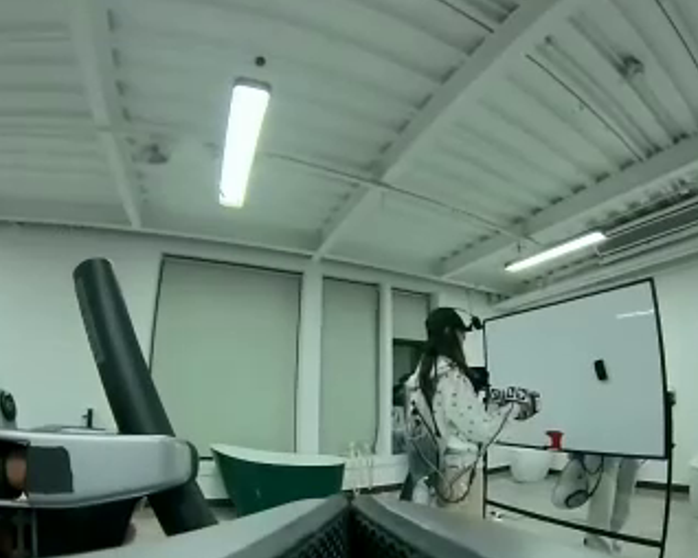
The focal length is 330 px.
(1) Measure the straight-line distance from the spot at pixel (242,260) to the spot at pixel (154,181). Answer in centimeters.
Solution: Approximately 131.7 cm.
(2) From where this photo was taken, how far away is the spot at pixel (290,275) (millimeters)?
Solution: Approximately 4042 mm.
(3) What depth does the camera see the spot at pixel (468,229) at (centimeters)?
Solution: Approximately 374.5 cm.
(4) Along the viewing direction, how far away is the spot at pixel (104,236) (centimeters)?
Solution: Approximately 340.2 cm.
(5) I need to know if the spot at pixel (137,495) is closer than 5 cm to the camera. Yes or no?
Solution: No.
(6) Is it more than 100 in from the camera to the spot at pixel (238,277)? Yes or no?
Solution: Yes.
